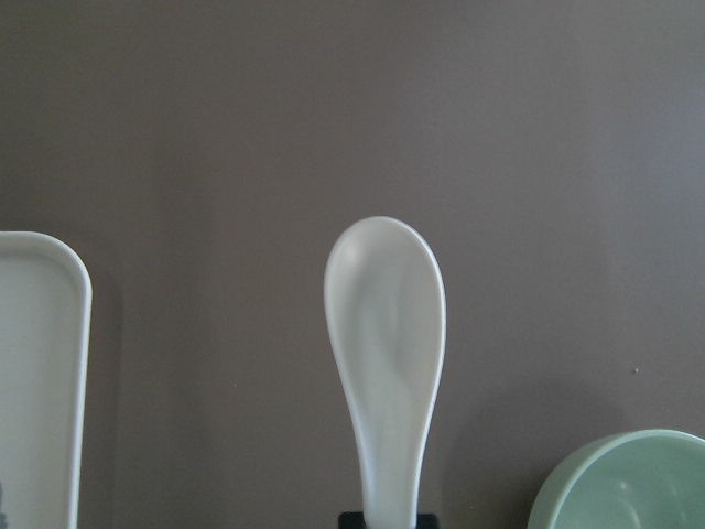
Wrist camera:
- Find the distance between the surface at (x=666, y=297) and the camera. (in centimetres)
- About 34.1 centimetres.
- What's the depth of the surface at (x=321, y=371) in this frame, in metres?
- About 0.294 metres.
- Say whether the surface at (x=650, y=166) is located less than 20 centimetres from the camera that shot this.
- No.
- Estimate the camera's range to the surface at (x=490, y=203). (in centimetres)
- About 33.2 centimetres.
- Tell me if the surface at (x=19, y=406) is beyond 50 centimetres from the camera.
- No.
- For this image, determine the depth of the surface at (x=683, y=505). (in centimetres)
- About 29.4 centimetres.
